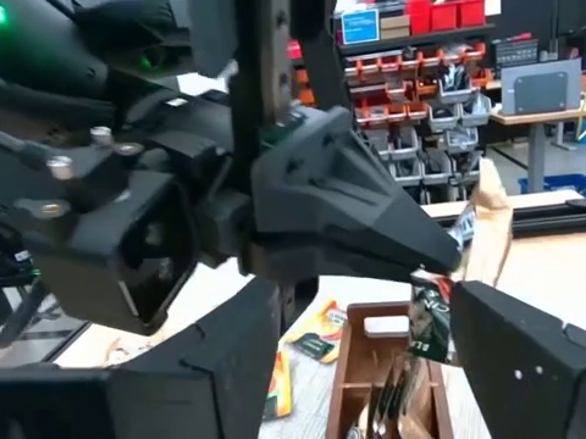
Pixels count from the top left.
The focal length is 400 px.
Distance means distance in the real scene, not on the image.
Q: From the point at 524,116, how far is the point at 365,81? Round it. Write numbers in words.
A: Eighty centimetres.
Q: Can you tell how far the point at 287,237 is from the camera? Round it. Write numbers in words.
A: Fifteen centimetres.
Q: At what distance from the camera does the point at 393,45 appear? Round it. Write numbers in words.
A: One hundred ninety-four centimetres.
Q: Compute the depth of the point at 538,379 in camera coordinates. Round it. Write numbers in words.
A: Six centimetres.
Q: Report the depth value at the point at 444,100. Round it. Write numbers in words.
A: One hundred eighty-seven centimetres.
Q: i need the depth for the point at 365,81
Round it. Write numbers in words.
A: Two hundred five centimetres.
